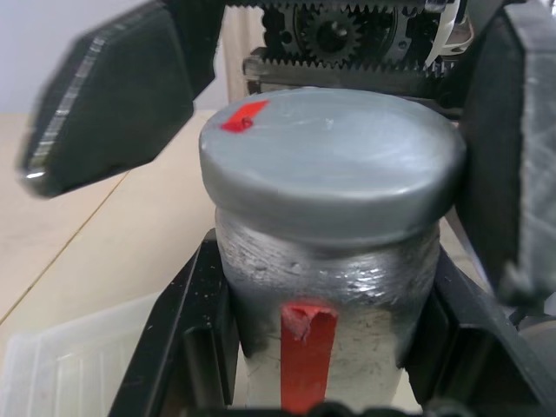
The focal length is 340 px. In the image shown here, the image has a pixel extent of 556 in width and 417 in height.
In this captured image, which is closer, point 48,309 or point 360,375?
point 360,375

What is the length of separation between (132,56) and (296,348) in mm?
62

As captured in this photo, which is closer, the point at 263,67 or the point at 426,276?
the point at 426,276

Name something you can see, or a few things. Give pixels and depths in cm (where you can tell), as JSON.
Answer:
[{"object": "grey lid", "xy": [330, 166]}, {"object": "jar", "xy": [326, 287], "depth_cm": 5.6}]

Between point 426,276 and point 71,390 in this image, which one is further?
point 71,390

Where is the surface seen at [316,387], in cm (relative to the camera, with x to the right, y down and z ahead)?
(0.8, 3.7, 7.0)

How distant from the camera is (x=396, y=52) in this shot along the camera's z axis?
0.095m

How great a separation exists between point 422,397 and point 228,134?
2.60 inches

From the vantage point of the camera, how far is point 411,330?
0.068 m

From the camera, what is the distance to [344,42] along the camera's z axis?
0.319ft

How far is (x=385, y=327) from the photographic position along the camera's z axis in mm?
63

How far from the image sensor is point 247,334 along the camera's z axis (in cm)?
7.1

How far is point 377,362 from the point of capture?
6.8 centimetres

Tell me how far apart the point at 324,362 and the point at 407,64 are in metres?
0.081

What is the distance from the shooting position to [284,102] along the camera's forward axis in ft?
0.230

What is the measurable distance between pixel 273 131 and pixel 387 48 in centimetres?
5.7

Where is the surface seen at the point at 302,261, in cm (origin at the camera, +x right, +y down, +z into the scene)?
(0.4, 0.8, 5.5)

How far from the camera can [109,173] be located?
0.061 meters
